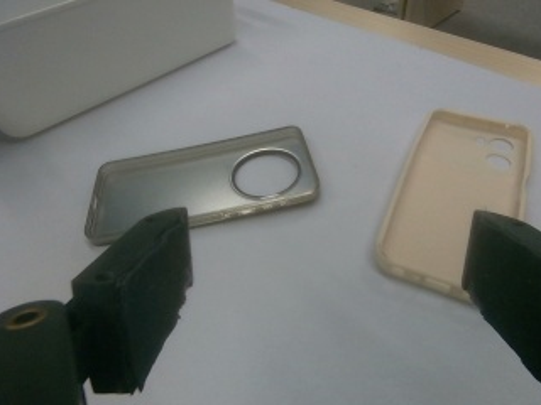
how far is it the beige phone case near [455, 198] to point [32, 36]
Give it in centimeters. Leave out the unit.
34.6
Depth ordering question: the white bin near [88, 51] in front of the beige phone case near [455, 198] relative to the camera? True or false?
false
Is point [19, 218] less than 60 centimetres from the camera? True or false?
true
